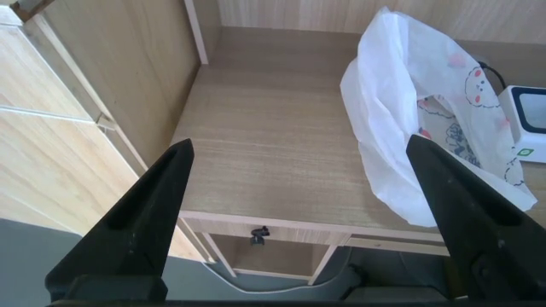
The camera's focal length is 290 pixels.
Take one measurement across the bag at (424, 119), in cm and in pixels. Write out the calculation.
True size ≈ 22.5 cm
Edges: (358, 143), (495, 94)
Size in pixels = √((495 − 358)² + (143 − 94)²) = 145 px
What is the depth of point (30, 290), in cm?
103.5
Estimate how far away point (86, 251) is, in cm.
7.3
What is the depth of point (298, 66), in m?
0.591
